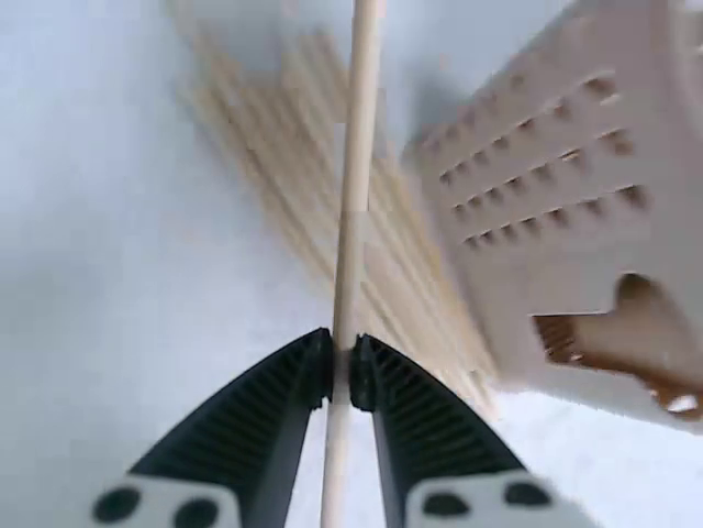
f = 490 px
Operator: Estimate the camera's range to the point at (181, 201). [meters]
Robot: Maybe 0.232 meters.
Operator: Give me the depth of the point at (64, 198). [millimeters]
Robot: Its depth is about 219 millimeters.
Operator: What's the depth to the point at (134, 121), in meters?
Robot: About 0.228 meters from the camera.
